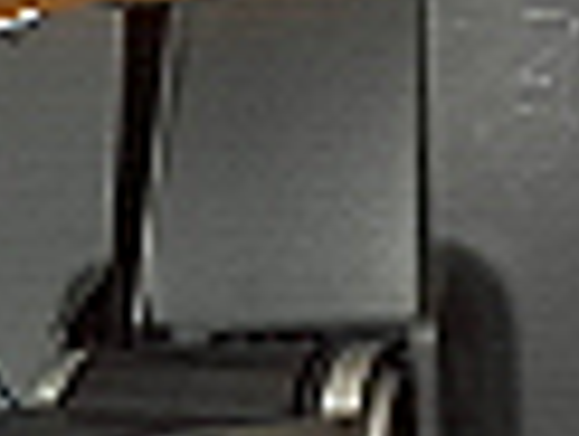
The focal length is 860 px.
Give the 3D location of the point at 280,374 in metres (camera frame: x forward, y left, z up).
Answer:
(0.369, 0.005, -0.068)

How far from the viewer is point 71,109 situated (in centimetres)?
55.7

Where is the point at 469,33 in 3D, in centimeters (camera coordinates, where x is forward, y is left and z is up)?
(46.8, -9.1, 9.6)

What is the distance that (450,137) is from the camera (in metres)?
0.458

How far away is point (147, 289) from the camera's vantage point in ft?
1.756

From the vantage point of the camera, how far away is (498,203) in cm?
44.1

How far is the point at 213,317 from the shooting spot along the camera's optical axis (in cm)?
51.8

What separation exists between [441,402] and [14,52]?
0.381 m

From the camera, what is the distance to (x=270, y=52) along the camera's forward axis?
0.561 meters

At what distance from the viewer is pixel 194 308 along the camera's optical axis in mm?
524

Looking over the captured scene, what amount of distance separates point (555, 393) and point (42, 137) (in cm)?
35.0

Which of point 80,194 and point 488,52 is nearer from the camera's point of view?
point 488,52

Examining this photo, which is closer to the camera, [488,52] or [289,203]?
[488,52]

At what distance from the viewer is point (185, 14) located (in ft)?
1.952

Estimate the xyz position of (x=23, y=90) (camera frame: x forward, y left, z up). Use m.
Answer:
(0.576, 0.183, 0.089)

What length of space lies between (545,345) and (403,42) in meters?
0.205

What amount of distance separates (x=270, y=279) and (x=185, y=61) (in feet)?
0.559

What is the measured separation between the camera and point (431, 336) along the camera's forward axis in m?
0.391

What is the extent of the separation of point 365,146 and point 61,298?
0.678 ft

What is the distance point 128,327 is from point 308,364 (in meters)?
0.183
